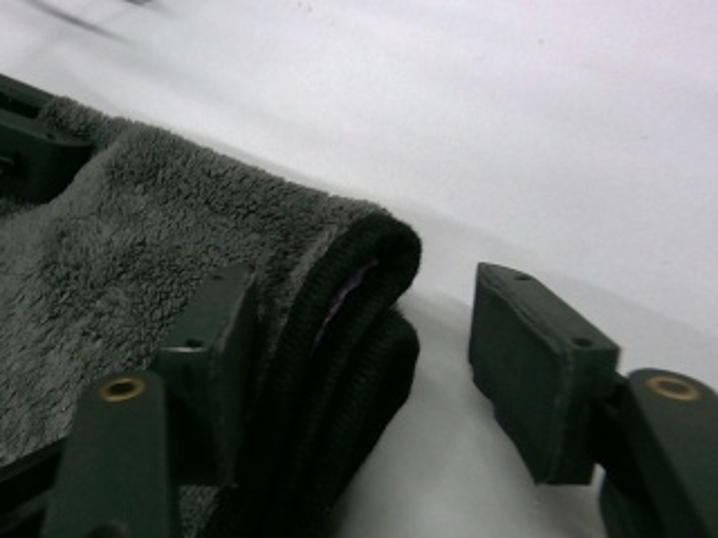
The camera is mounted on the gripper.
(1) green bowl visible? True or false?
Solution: False.
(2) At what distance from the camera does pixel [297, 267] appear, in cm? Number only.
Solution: 8.8
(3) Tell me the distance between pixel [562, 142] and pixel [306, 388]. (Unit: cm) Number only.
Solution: 10.0
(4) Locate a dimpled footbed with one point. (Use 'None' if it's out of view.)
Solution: None
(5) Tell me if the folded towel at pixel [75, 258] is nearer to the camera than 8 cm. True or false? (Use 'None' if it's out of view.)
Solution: False.
